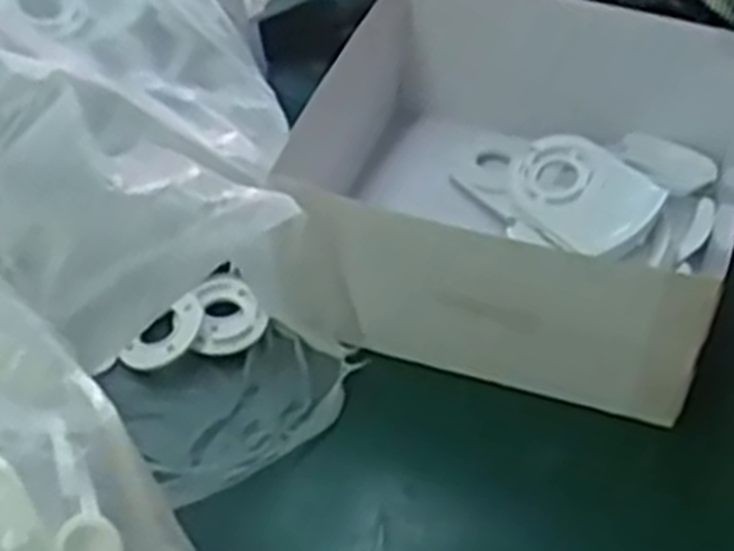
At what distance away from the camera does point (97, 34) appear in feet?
1.835

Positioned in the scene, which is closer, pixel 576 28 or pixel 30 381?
pixel 30 381

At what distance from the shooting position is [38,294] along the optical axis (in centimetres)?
45.4

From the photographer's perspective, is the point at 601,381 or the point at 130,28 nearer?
the point at 601,381

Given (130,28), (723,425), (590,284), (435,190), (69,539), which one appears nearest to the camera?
(69,539)

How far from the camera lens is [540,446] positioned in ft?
1.624

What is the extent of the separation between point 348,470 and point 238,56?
9.39 inches

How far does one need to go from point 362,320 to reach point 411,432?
5.9cm

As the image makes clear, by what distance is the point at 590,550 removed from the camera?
45.4cm

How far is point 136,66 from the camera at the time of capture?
551mm

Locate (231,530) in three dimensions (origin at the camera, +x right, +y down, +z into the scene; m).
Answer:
(-0.056, 0.105, 0.442)

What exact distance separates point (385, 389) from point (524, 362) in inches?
2.63

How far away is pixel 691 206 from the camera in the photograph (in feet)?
1.894

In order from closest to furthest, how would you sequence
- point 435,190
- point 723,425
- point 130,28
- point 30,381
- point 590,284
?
point 30,381, point 590,284, point 723,425, point 130,28, point 435,190

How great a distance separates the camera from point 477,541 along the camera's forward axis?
45.6 cm

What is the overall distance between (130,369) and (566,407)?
0.674 feet

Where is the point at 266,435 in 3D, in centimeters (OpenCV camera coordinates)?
(-4.5, 7.2, 48.2)

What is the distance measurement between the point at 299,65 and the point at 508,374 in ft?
0.991

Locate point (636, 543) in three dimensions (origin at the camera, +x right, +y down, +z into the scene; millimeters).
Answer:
(116, 115, 456)

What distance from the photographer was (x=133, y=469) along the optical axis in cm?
39.0

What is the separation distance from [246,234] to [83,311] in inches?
3.17

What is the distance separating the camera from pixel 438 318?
0.496 m

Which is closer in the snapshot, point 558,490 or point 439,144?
point 558,490
